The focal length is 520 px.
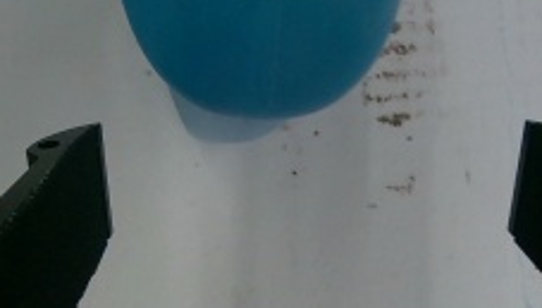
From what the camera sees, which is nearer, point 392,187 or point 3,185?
point 3,185

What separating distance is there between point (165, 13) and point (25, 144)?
181mm

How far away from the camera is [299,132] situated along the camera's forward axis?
0.251m

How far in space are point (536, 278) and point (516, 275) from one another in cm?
1.1

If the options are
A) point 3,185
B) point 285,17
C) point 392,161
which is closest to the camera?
point 285,17

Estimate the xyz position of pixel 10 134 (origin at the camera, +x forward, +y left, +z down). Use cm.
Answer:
(23.1, 11.8, -0.9)

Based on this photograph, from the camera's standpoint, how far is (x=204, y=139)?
0.244 m

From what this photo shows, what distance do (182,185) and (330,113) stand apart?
79 mm

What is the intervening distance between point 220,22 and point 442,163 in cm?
20.9

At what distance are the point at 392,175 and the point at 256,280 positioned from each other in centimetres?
8.3

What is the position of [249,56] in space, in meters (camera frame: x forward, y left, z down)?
(0.080, 0.003, -0.015)

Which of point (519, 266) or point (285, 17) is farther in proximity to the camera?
point (519, 266)

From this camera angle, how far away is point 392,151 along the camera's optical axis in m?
0.258

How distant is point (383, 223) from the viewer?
0.258m

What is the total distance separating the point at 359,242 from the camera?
0.257 meters

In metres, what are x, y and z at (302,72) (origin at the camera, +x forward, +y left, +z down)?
(0.083, -0.005, -0.013)

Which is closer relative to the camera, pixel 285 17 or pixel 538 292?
pixel 285 17

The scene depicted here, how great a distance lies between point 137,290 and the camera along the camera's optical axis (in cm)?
24.1

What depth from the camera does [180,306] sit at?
244mm

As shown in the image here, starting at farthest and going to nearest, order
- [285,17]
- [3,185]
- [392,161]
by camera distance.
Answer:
[392,161]
[3,185]
[285,17]

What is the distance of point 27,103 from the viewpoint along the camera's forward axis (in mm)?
231

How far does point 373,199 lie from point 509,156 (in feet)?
0.246

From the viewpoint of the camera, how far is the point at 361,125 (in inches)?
10.05
